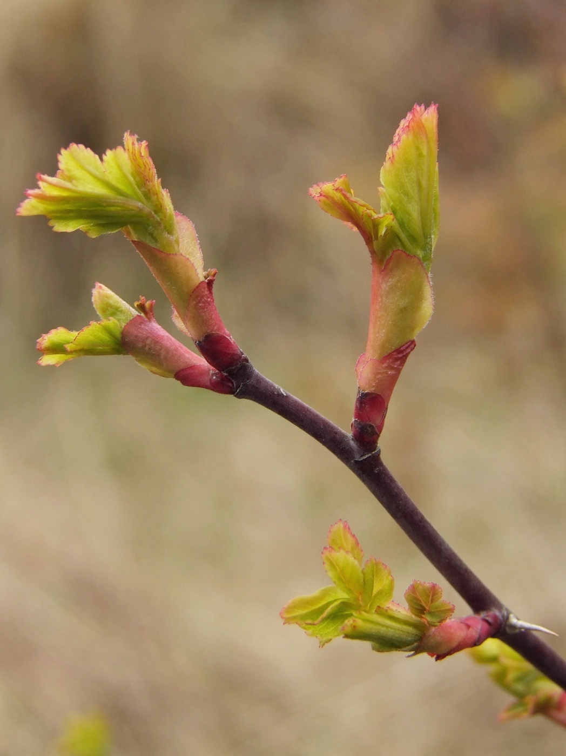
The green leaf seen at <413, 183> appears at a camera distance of 66 mm.
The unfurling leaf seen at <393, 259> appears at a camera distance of 67 mm.
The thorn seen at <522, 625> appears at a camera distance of 75 mm.
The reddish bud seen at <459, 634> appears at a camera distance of 70 mm.
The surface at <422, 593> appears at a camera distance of 69 mm.
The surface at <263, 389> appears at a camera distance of 67 mm.
